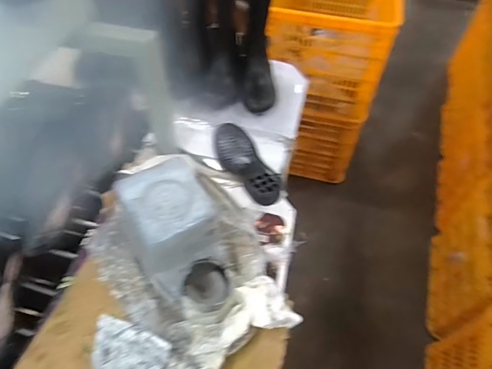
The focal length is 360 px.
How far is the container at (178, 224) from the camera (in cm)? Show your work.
Opposite edges: (150, 167), (211, 310)
Real span ≈ 20.7 cm
Span in pixels = √((211 − 150)² + (310 − 167)²) = 155 px
Distance = focal length × real span ÷ span in pixels = 360 × 20.7 ÷ 155 = 48.1 cm
